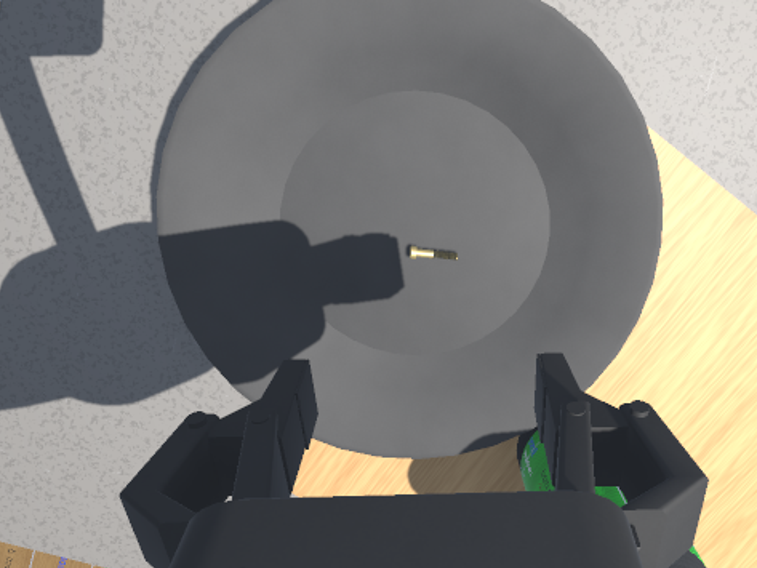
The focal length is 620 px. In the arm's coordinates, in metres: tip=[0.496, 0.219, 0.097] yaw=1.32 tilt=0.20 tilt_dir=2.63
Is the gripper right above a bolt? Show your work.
Bolt: at (431, 253)
Spot straight below the gripper: (421, 261)
Offset right in the image ≈ 0.004 m
Offset up in the image ≈ 0.005 m
Image right, in the arm's axes = (cos(yaw), sin(yaw)) = (cos(1.32), sin(1.32)) = (0.248, 0.969)
Image up, in the arm's axes = (-sin(yaw), cos(yaw)) = (-0.969, 0.248)
Move = offset right · image right + offset up · image up = 0.004 · (0.248, 0.969) + 0.005 · (-0.969, 0.248) = (-0.004, 0.005) m
New position = tip + move = (0.496, 0.219) + (-0.004, 0.005) = (0.492, 0.224) m
Length of the move = √((-0.004)² + 0.005²) = 0.006 m
Lined up (within 0.02 m)? 0.006 < 0.02, so yes
